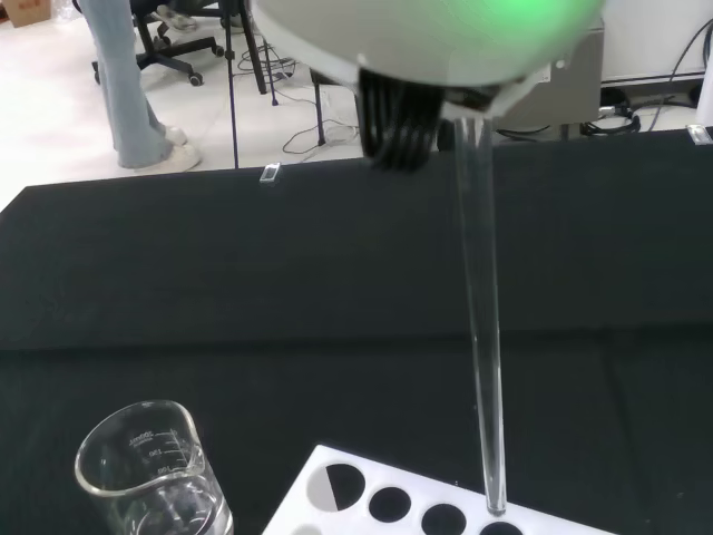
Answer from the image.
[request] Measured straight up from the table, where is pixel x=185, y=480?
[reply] 3.4 inches
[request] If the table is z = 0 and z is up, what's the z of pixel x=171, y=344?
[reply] 0.0 inches
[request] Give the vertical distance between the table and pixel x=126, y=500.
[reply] 3.6 inches
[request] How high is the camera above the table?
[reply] 15.1 inches
